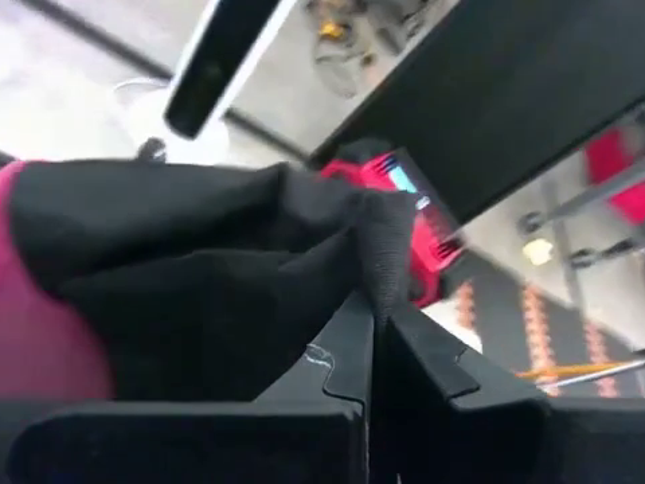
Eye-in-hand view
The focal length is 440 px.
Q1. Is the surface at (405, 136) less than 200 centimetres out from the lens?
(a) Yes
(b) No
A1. (a) Yes

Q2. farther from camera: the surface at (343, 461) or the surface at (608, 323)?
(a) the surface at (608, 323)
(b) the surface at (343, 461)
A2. (a) the surface at (608, 323)

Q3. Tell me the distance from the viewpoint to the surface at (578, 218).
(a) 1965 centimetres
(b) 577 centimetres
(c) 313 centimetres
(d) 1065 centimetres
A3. (c) 313 centimetres

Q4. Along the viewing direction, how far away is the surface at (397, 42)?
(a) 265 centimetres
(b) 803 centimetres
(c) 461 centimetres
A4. (a) 265 centimetres

